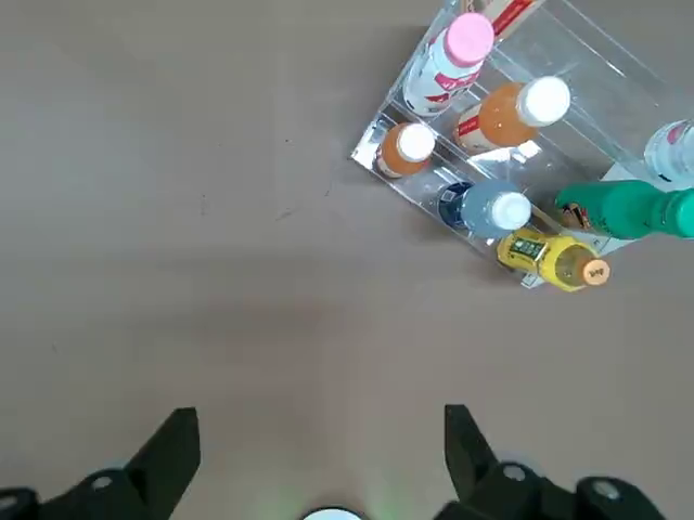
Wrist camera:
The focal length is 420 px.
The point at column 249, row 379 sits 70.1 cm from the camera.
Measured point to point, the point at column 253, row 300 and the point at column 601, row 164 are 54.8 cm apart.
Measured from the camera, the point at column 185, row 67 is 62.4 cm away.
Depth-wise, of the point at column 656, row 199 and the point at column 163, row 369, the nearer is the point at column 656, row 199.
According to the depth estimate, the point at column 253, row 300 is 68.0 cm from the camera.
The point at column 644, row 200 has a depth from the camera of 41.7 cm.
